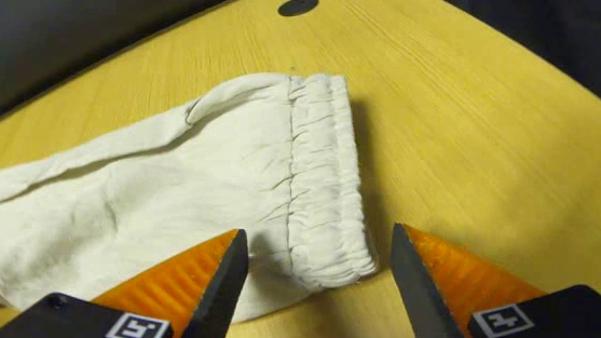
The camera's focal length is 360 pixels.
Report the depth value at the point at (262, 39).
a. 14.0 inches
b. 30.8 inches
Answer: a.
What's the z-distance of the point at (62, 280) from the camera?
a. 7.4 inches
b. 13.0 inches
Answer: a.
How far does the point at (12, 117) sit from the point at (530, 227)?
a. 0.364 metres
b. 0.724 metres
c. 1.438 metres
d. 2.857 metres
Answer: b.
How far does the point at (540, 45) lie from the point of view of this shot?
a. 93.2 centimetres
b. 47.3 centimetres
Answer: b.
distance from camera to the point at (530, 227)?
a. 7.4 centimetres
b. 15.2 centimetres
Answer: b.
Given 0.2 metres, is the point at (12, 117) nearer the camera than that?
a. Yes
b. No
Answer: b.
